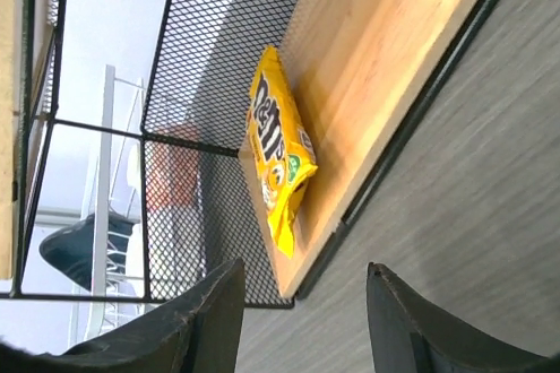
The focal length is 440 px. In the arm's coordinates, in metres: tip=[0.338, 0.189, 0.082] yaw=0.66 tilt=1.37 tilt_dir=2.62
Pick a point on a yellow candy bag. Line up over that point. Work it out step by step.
Yellow candy bag: at (284, 158)
Spot straight below the gripper: (451, 288)
Gap right in the picture ≈ -0.075 m
Gap up in the picture ≈ 0.077 m
Picture right, in the arm's axes = (cos(yaw), sin(yaw)) = (cos(0.66), sin(0.66)) = (0.790, 0.613)
Picture up, in the arm's axes = (-sin(yaw), cos(yaw)) = (-0.613, 0.790)
Move = gap right * picture right + gap up * picture up = -0.075 * (0.790, 0.613) + 0.077 * (-0.613, 0.790) = (-0.106, 0.015) m
Target = tip + move = (0.338, 0.189) + (-0.106, 0.015) = (0.232, 0.204) m
Distance to move = sqrt((-0.106)^2 + 0.015^2) = 0.107 m
Lined up before the move (within 0.02 m)? 0.107 >= 0.02, so no
